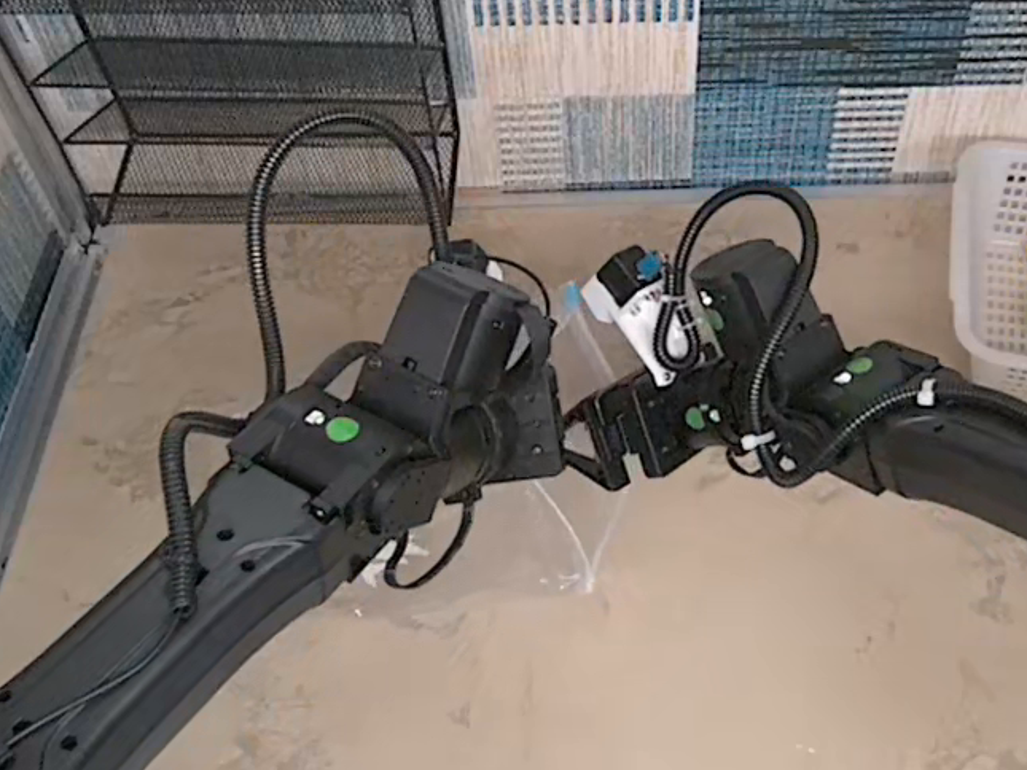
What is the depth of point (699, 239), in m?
0.805
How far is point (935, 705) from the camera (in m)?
0.892
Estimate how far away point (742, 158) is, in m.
1.238
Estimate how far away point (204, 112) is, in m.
1.177
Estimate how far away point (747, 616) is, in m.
0.946
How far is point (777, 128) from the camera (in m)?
1.214
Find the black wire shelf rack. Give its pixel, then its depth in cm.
(207, 43), 111.2 cm
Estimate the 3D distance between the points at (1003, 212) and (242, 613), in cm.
86.8
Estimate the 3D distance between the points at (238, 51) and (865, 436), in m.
0.737
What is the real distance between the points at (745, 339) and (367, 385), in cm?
24.2
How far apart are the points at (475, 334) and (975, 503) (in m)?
0.274
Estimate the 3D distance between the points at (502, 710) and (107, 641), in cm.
47.5
